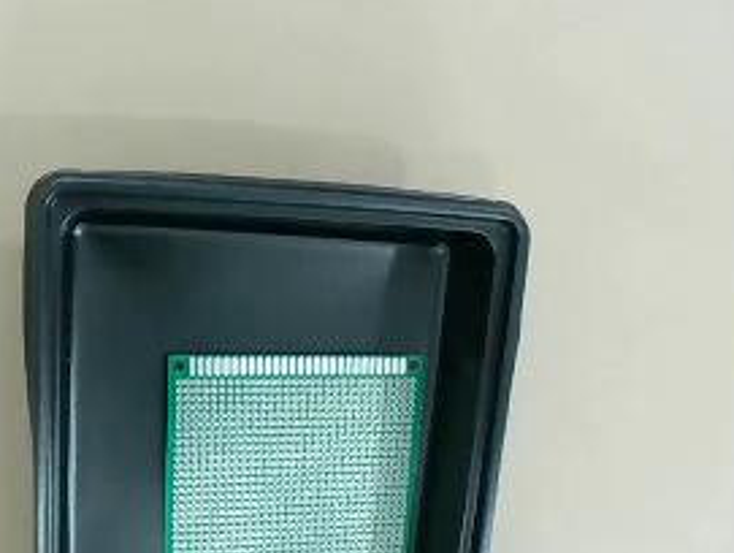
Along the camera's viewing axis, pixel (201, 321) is 28cm out.
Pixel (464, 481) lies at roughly 29cm from the camera.
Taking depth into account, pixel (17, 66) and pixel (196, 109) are 5cm apart.
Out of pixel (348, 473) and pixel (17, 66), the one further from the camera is pixel (348, 473).
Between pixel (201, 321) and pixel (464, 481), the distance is 9cm.
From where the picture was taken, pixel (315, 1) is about 29cm away.
